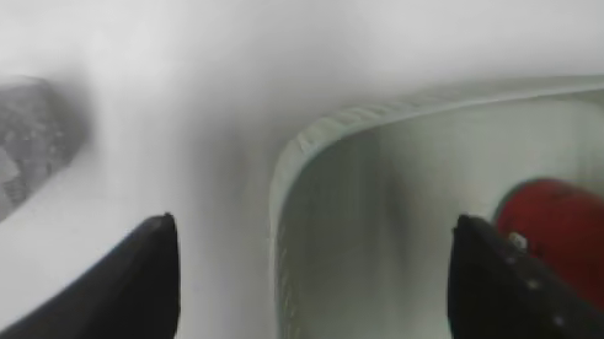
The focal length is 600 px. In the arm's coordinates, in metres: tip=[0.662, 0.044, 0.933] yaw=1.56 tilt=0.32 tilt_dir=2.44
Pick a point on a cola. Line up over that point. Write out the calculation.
Cola: pixel (598, 242)
Spot straight below the gripper: (235, 127)
Gap right in the picture ≈ 0.128 m
Gap up in the picture ≈ -0.033 m
Picture right, in the arm's axes = (cos(yaw), sin(yaw)) = (cos(1.56), sin(1.56)) = (0.011, 1.000)
Picture up, in the arm's axes = (-sin(yaw), cos(yaw)) = (-1.000, 0.011)
Move = gap right · picture right + gap up · picture up = 0.128 · (0.011, 1.000) + (-0.033) · (-1.000, 0.011) = (0.034, 0.128) m
Target = tip + move = (0.662, 0.044) + (0.034, 0.128) = (0.696, 0.172) m
Distance to move = √(0.034² + 0.128²) = 0.132 m
Lined up before moving (within 0.02 m)? 0.132 ≥ 0.02, so no
